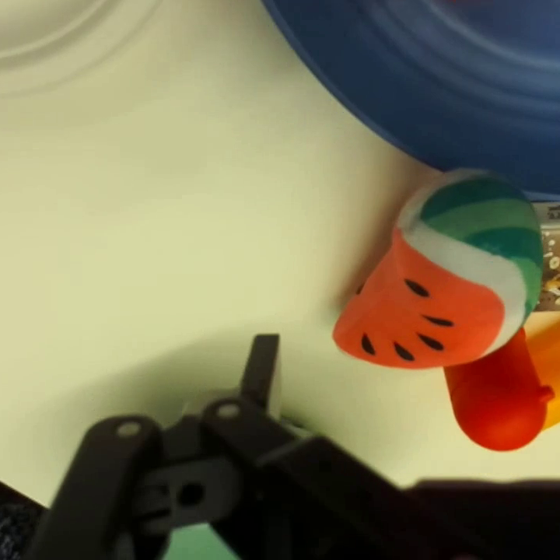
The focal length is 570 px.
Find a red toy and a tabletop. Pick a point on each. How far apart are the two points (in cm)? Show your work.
Red toy: at (502, 408), depth ≈ 24.8 cm
Tabletop: at (131, 256), depth ≈ 25.1 cm
Gap across the image ≈ 17.5 cm
Depth gap = 25.1 - 24.8 = 0.3 cm
Distance = √(gap across the image² + depth gap²) = √(17.5² + 0.3²) = 17.5 cm
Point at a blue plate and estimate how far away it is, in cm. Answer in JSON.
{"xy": [521, 131], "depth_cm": 19.7}
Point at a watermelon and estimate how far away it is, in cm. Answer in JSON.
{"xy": [442, 280], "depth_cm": 17.3}
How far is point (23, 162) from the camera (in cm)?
22.0
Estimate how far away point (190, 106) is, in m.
0.205
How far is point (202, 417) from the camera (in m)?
0.113
